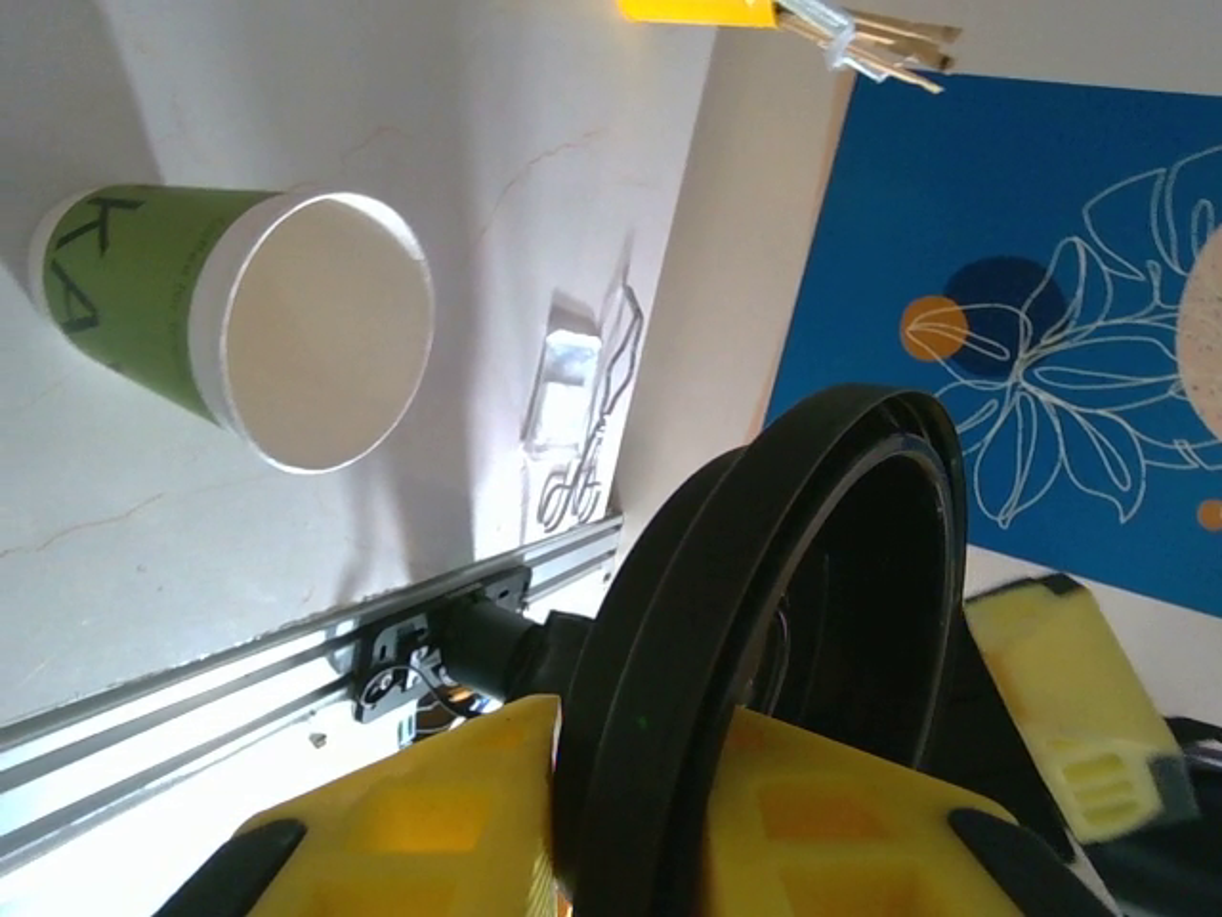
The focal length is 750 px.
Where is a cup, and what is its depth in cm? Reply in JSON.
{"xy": [273, 314], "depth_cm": 28.4}
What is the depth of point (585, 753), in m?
0.07
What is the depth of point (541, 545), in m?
0.67
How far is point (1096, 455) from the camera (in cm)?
66.2
